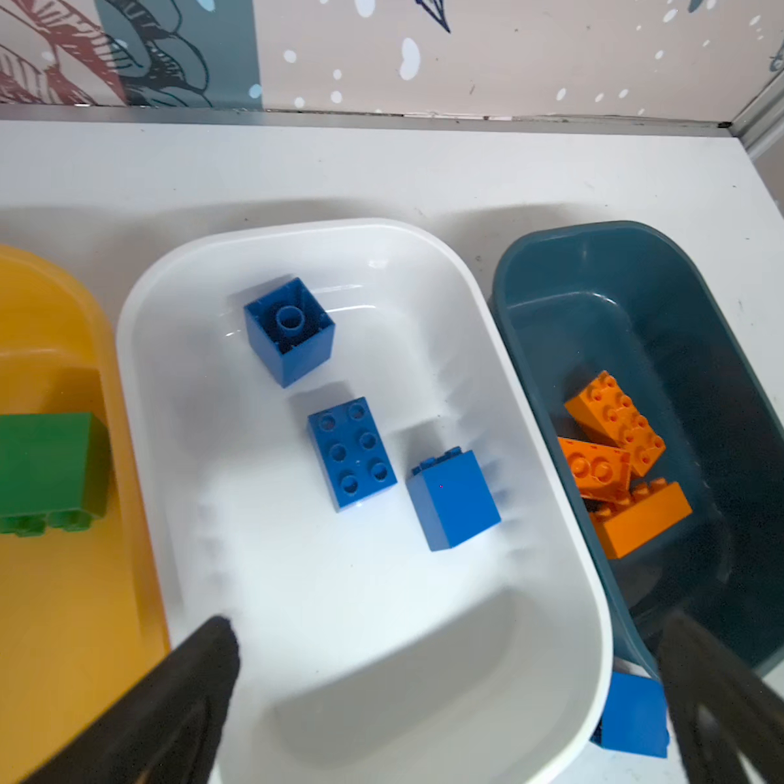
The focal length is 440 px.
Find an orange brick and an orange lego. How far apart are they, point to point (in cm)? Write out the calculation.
Orange brick: at (598, 464), depth ≈ 27.5 cm
Orange lego: at (602, 409), depth ≈ 29.0 cm
Gap across the image ≈ 3.2 cm
Depth gap = 29.0 - 27.5 = 1.5 cm
Straight-line distance = sqrt(gap across the image^2 + depth gap^2) = sqrt(3.2^2 + 1.5^2) = 3.5 cm
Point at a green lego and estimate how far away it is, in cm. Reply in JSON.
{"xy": [49, 458], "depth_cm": 17.6}
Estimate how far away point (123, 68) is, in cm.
28.6
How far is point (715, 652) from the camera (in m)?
0.079
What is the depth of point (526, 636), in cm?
23.5
